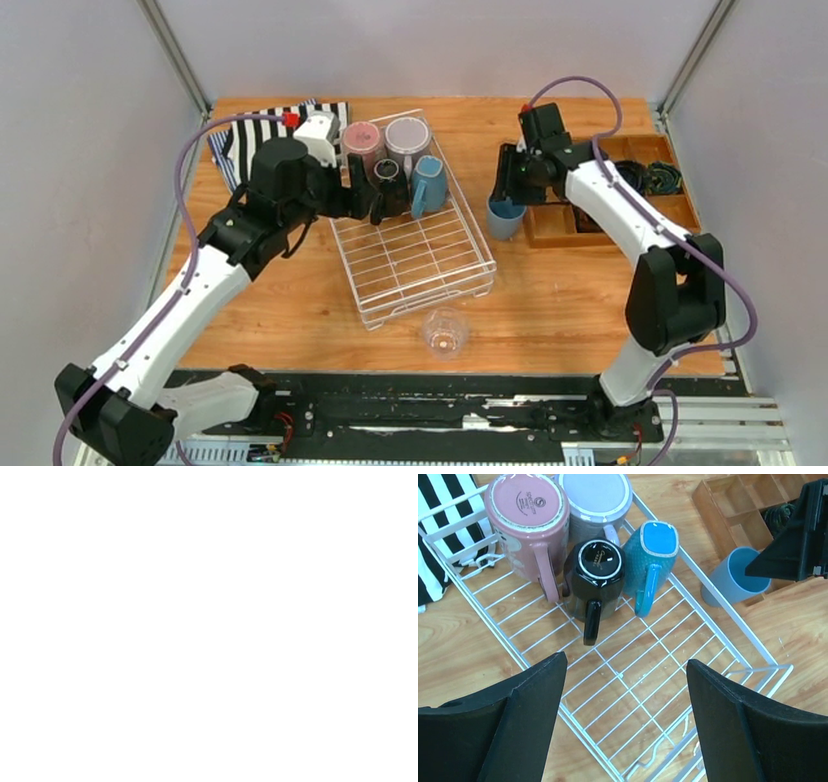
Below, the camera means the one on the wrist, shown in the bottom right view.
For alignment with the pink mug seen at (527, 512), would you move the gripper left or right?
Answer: left
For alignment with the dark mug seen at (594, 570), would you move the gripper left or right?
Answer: left
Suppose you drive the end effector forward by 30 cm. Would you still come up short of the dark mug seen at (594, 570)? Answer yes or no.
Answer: no
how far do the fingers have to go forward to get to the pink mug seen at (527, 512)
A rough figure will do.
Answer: 18 cm
